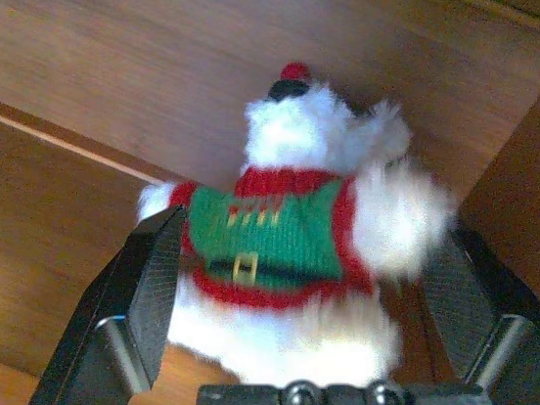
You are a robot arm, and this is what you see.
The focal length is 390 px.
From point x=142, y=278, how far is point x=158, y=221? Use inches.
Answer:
Around 0.9 inches.
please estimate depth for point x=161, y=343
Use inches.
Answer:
It's 3.4 inches away.
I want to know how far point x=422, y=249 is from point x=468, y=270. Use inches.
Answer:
About 0.7 inches, straight-line.
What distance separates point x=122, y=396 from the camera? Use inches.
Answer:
3.0 inches from the camera.
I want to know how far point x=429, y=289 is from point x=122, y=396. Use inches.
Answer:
roughly 2.9 inches
